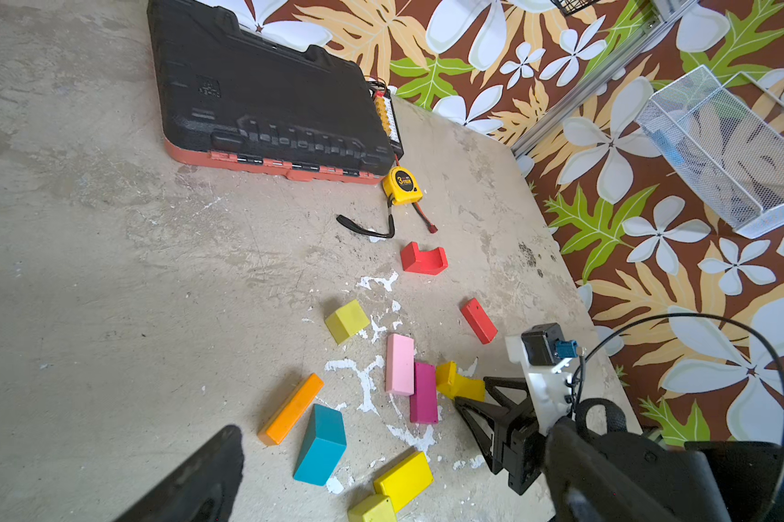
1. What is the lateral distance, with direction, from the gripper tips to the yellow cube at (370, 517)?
left 0.018 meters
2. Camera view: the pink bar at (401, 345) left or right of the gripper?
right
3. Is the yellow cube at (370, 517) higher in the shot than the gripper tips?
no
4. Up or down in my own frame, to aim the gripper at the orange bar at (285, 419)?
down
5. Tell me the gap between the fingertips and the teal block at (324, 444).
0.195 meters
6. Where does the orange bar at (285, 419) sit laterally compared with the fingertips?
left 0.086 meters
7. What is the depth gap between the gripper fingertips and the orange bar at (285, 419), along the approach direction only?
0.111 meters
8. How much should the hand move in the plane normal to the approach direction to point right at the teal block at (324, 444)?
left 0.057 meters / down 0.151 meters
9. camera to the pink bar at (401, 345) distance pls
0.359 meters
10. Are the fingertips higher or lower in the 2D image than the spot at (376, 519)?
higher
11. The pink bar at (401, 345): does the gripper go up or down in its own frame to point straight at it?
down
